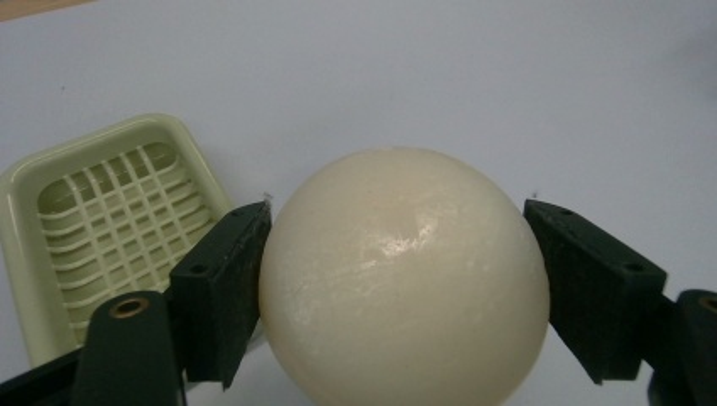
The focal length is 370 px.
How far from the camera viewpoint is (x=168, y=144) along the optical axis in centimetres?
19.3

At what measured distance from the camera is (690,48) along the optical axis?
0.303 metres

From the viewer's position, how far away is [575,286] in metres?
0.077

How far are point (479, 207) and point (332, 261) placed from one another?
3.3 centimetres

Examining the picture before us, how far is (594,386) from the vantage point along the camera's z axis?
0.165 m

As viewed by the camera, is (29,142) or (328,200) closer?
(328,200)

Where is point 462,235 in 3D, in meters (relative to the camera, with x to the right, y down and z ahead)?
(0.021, 0.007, 0.074)

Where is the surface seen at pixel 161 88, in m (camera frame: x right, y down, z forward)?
(-0.130, -0.076, 0.241)

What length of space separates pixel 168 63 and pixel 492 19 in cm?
25.6

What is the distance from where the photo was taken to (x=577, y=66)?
0.921 ft

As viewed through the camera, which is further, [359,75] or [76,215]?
[359,75]

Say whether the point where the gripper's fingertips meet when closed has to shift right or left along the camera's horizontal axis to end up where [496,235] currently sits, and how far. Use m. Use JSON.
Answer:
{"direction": "right", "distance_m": 0.019}

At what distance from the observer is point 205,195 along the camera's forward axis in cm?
17.2

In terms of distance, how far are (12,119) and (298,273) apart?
25.3 centimetres

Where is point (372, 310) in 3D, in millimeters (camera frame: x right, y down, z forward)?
(3, 20, 69)

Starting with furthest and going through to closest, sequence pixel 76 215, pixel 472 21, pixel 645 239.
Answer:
pixel 472 21 > pixel 645 239 > pixel 76 215

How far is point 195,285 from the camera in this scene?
0.064m

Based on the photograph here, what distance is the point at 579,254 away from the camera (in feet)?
0.247

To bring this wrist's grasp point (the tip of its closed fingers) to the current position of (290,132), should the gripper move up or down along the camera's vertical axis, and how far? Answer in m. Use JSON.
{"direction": "up", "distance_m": 0.051}

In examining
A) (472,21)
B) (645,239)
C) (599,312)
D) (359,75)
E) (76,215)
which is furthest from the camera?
(472,21)

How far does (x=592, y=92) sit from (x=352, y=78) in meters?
0.176

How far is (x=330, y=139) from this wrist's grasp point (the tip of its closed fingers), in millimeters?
127

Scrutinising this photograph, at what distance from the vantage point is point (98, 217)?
176 millimetres

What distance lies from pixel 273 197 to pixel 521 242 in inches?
5.95

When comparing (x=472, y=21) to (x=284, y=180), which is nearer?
(x=284, y=180)

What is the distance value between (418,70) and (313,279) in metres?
0.229

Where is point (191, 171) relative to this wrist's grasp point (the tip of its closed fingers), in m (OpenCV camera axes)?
(-0.091, -0.023, 0.066)
